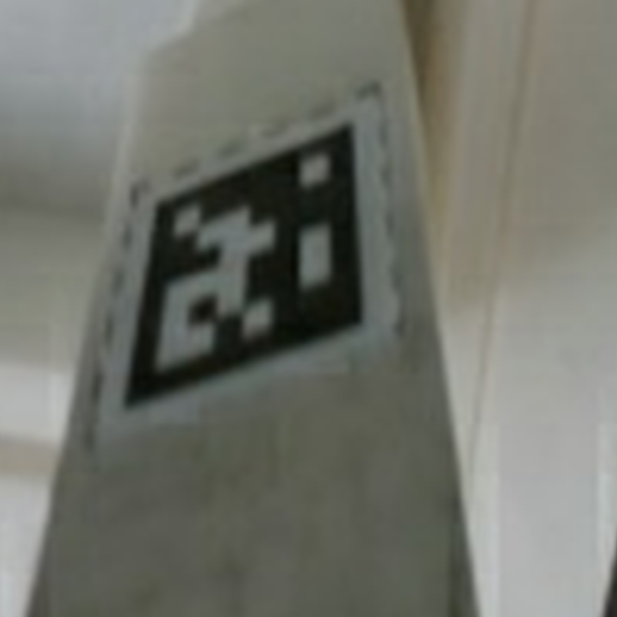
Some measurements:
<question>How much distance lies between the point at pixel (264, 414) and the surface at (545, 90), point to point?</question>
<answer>5.7 cm</answer>
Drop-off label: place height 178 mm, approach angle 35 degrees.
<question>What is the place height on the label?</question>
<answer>The place height is 178 mm.</answer>
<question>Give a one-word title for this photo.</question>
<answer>Marker</answer>
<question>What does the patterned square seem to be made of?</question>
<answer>It looks like printed paper or a sticker.</answer>
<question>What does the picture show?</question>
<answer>A blurry close-up shows a black-and-white square marker on a tapered, greyish surface, with pale surfaces behind it.</answer>
